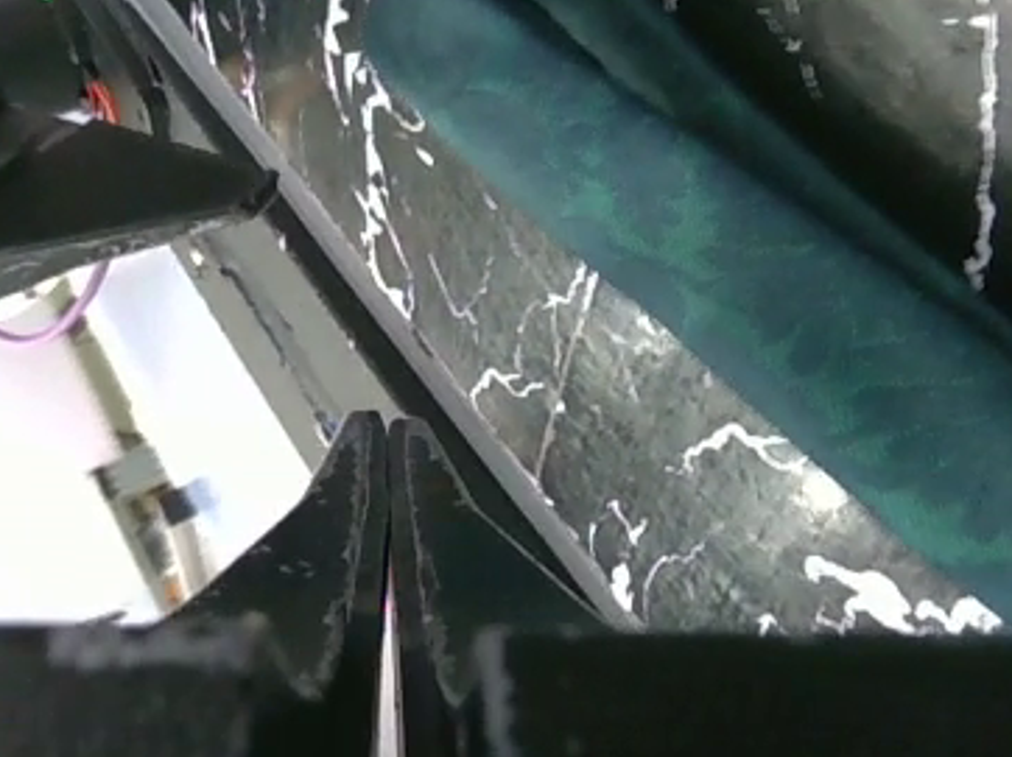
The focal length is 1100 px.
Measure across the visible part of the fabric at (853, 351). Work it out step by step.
True size ≈ 2.8 cm
Endpoints: (784, 429), (934, 263)
Size in pixels = √((934 − 784)² + (429 − 263)²) = 224 px
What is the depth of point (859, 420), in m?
0.132
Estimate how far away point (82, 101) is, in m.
0.518
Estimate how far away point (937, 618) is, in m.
0.161
